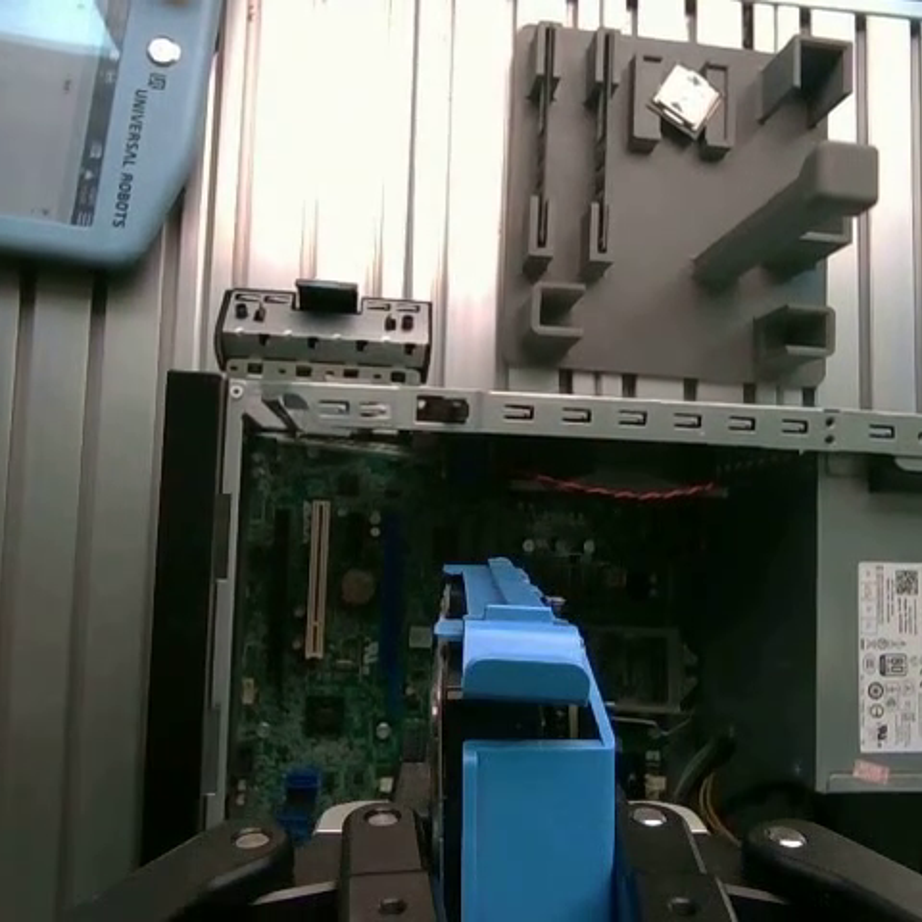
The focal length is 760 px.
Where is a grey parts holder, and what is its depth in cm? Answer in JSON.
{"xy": [690, 191], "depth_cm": 47.7}
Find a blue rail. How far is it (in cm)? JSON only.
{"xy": [531, 759], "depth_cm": 10.9}
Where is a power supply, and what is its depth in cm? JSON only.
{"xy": [892, 665], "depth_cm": 31.1}
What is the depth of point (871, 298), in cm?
49.4
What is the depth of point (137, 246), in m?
0.415
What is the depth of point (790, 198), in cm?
36.1
